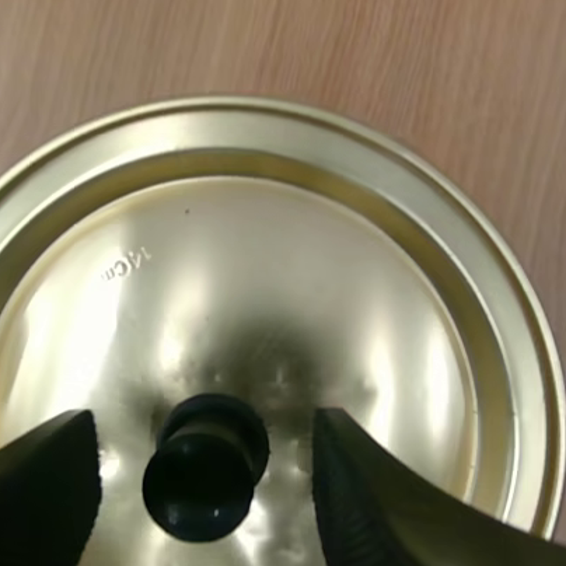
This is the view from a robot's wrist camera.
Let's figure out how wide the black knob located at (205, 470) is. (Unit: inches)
0.9
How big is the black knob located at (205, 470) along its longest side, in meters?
0.033
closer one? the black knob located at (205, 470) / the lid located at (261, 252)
black knob
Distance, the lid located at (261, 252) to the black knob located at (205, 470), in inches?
2.2
